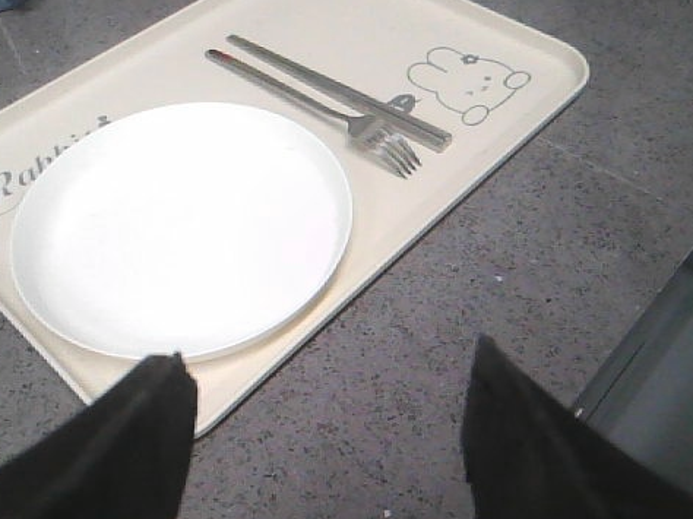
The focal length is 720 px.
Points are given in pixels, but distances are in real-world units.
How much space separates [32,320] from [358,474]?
0.600 feet

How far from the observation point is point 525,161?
1.425 feet

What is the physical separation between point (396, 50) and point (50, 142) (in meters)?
0.24

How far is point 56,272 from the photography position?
1.249 ft

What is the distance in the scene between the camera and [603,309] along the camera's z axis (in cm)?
36.9

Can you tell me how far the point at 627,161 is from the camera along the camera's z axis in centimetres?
43.2

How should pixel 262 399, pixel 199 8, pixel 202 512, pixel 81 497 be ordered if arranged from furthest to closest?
pixel 199 8, pixel 262 399, pixel 202 512, pixel 81 497

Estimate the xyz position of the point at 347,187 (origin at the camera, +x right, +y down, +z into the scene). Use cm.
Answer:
(0.0, -4.0, 39.7)

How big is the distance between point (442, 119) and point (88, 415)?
1.291ft

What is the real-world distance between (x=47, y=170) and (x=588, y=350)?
1.014 feet

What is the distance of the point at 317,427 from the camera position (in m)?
0.33

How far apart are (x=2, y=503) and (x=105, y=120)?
429 mm

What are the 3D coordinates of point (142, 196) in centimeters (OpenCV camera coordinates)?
(-11.9, -3.7, 41.7)

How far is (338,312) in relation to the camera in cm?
36.7

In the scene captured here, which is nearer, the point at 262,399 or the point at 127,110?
the point at 262,399

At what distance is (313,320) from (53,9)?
1.199 feet

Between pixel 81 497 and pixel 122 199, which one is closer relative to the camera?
pixel 81 497

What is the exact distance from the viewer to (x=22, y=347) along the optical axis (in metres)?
0.36

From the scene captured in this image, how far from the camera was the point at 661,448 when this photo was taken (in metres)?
1.15

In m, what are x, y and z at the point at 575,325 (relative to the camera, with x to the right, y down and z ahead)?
(0.114, 0.033, 0.363)

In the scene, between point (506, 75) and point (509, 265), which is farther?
point (506, 75)

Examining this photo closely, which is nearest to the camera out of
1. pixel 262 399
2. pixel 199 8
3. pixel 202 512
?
pixel 202 512

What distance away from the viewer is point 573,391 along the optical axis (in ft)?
1.12
